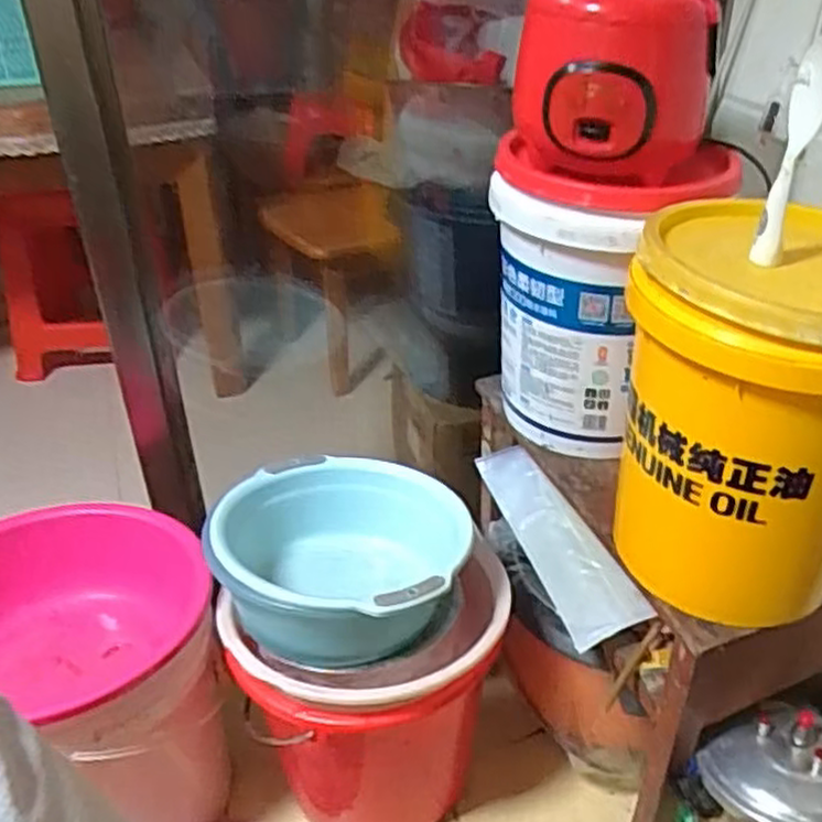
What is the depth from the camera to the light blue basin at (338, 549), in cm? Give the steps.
Edges: (202, 547), (473, 547)
Physical size across the view ~ 34.1 cm
Size in pixels = 473 - 202 = 271 px
Focal length ~ 800 px
Depth = focal length * physical size / size in pixels = 800 * 34.1 / 271 = 100.7 cm
